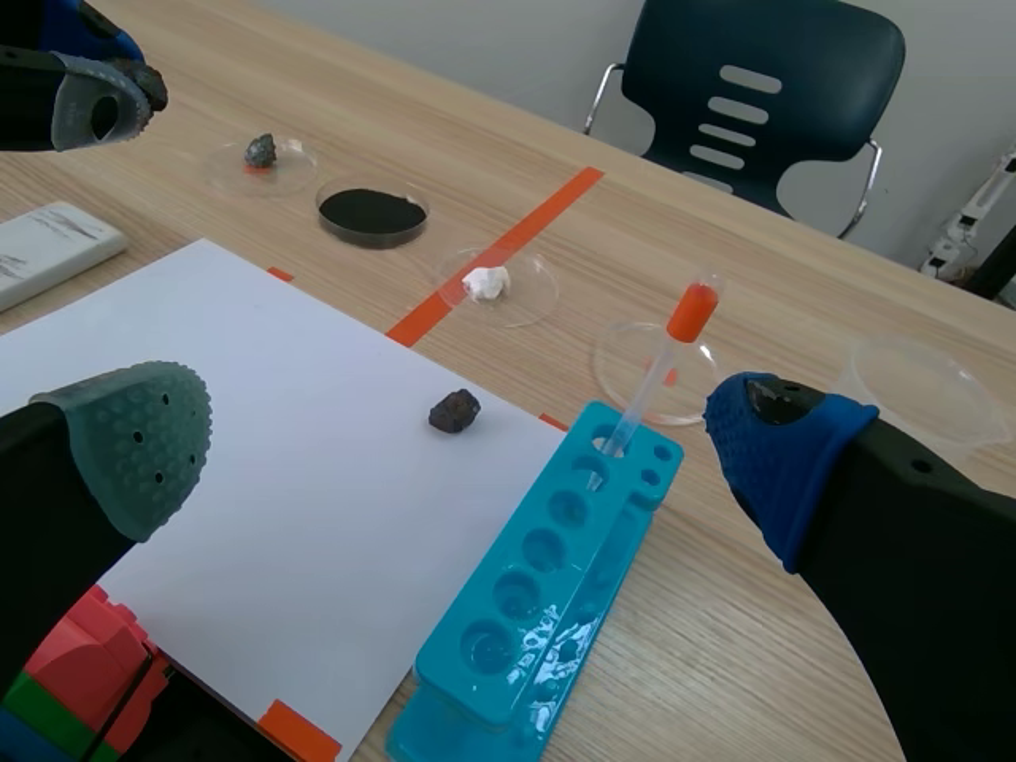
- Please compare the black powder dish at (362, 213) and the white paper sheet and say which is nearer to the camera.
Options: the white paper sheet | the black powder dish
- the white paper sheet
